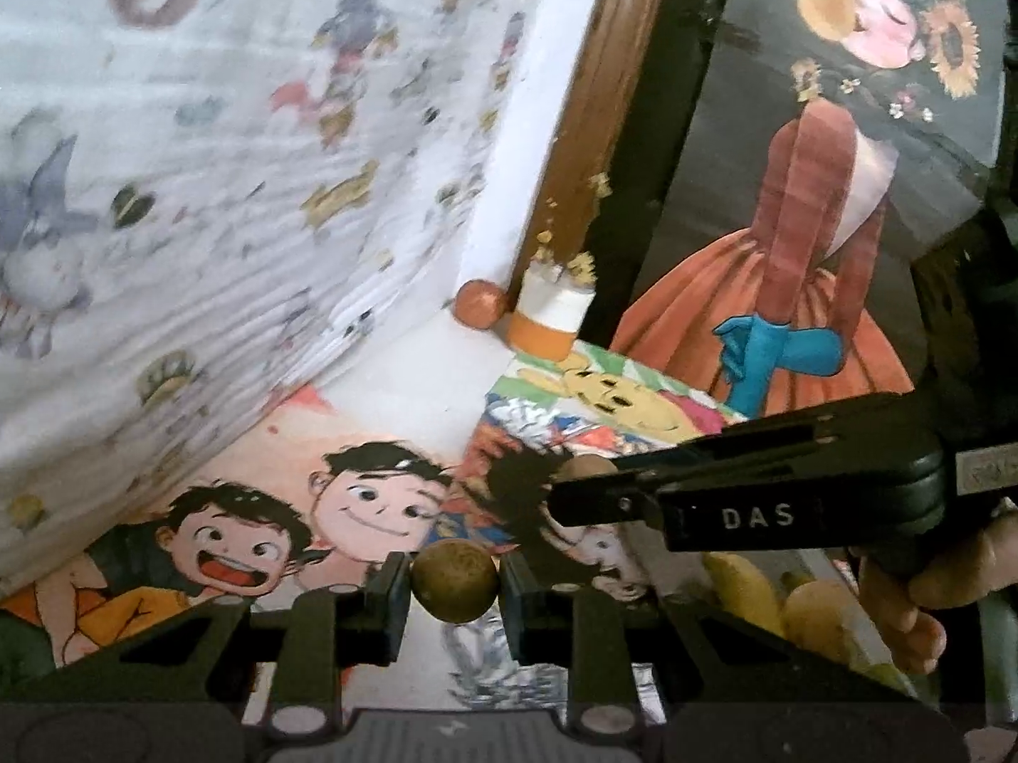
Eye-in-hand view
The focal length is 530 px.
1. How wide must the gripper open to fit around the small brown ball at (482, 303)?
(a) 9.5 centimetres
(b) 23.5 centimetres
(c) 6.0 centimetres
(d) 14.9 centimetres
c
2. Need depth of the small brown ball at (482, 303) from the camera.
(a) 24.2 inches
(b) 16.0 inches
a
